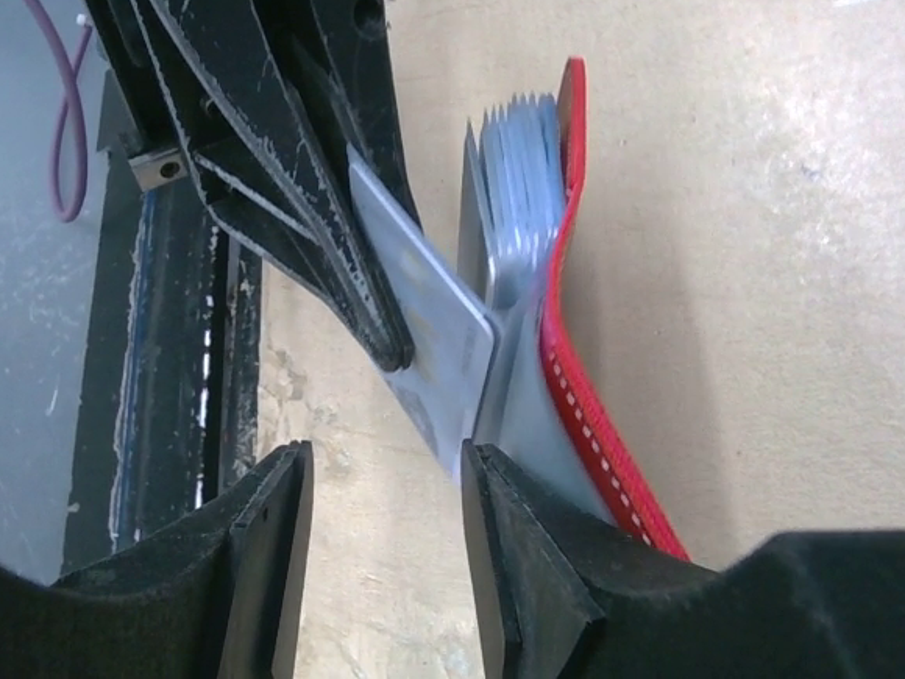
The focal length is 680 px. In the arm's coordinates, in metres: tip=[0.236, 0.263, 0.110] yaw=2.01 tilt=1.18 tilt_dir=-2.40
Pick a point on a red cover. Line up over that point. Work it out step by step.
Red cover: at (601, 451)
Where the gripper would land: (562, 502)
Offset right in the image ≈ 0.052 m
Offset up in the image ≈ 0.000 m
Image right, in the arm's axes = (cos(yaw), sin(yaw)) = (cos(2.01), sin(2.01)) = (-0.425, 0.905)
Image up, in the arm's axes = (-sin(yaw), cos(yaw)) = (-0.905, -0.425)
Move = offset right * image right + offset up * image up = 0.052 * (-0.425, 0.905) + 0.000 * (-0.905, -0.425) = (-0.022, 0.047) m
New position = tip + move = (0.236, 0.263) + (-0.022, 0.047) = (0.214, 0.310) m
Length of the move = sqrt((-0.022)^2 + 0.047^2) = 0.052 m
Lined up to begin with (within 0.02 m)? 0.052 >= 0.02, so no
